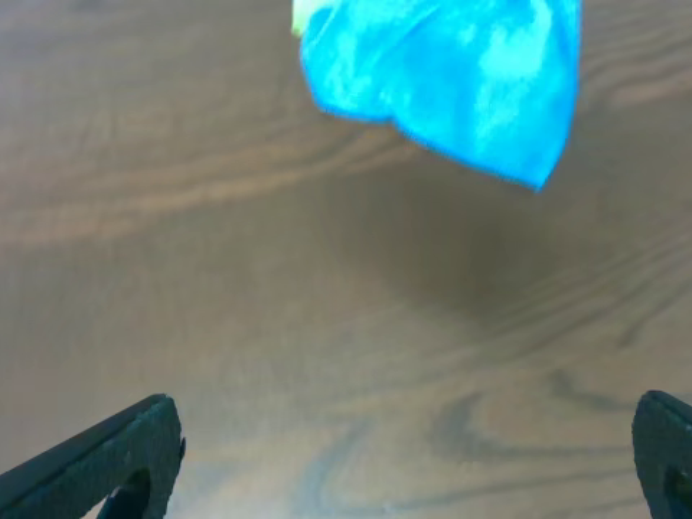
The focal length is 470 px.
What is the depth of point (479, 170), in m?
0.355
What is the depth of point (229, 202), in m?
0.350
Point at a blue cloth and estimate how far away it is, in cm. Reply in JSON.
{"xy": [450, 67], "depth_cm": 36.6}
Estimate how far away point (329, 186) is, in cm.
35.3
